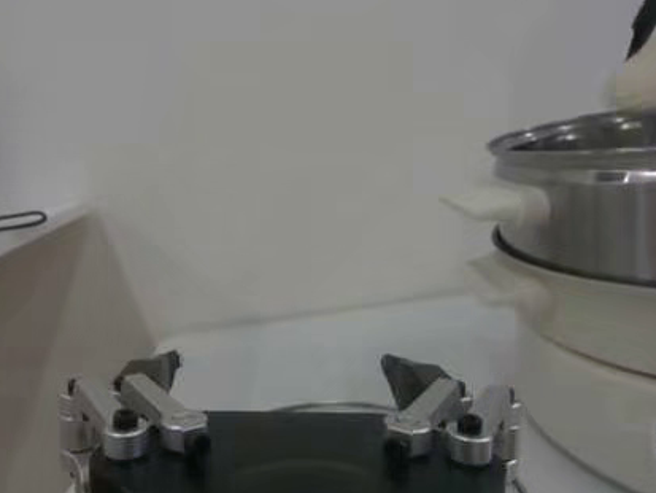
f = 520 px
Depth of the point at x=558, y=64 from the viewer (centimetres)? 65.5 centimeters.
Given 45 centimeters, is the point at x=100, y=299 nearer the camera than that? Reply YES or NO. NO.
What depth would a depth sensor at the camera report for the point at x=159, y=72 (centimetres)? 64.7 centimeters.
